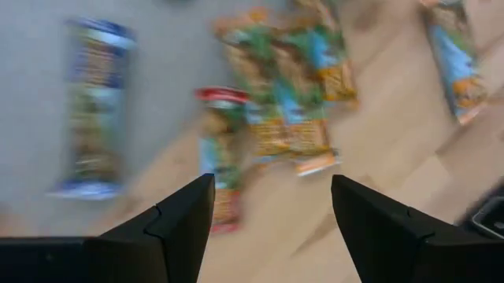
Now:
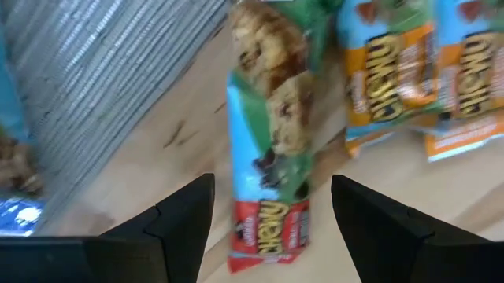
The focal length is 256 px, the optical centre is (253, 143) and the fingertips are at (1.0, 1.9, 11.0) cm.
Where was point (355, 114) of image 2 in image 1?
[255, 151]
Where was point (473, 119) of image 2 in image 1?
[314, 155]
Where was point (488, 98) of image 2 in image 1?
[314, 146]
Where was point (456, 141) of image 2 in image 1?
[310, 166]
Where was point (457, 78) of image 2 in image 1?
[296, 137]
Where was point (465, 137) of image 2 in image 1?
[314, 165]
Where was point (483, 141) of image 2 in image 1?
[322, 167]
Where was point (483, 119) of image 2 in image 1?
[320, 156]
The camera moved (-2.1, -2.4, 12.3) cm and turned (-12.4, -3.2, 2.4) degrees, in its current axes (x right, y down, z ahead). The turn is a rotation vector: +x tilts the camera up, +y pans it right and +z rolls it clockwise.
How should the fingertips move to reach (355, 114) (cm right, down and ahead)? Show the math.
Same point in image 1: (255, 151)
Lens distortion: small
Without the rotation = (255, 151) rotated by (12.4, 3.2, -2.4) degrees = (269, 95)
Disparity in x = 269 - 355 = -86 px
Pixels from centre = 269 - 253 = 16 px
Depth = (focal length * move right - pixels from centre * move ahead) / disparity = (256 * (-2.1) - 16 * 12.3) / (-86) = (-537.6 - 196.8) / (-86) = -734.4 / (-86) = 8.5 cm
Right of the camera = (x - centre x) * depth / focal length = (355 - 253) * 8.5 / 256 = 3.4 cm
Down from the camera = (y - centre y) * depth / focal length = (114 - 143) * 8.5 / 256 = -1.0 cm
Offset = (right, down, depth) - fingertips = (3.4, -1.0, 8.5) - (1.0, 1.9, 11.0) = (2.4, -2.9, -2.5) cm
Between the fingers? no
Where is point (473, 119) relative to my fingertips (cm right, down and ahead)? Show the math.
Same point in image 1: (314, 155)
Lens distortion: small
Without the rotation = (314, 155) rotated by (12.4, 3.2, -2.4) degrees = (330, 96)
Disparity in x = 330 - 473 = -143 px
Pixels from centre = 330 - 253 = 77 px
Depth = (focal length * move right - pixels from centre * move ahead) / disparity = (256 * (-2.1) - 77 * 12.3) / (-143) = (-537.6 - 947.1) / (-143) = -1484.7 / (-143) = 10.4 cm
Right of the camera ≈ 9.1 cm
Down from the camera ≈ -1.0 cm
Offset = (right, down, depth) - fingertips = (9.1, -1.0, 10.4) - (1.0, 1.9, 11.0) = (8.1, -2.9, -0.6) cm
Between the fingers? no
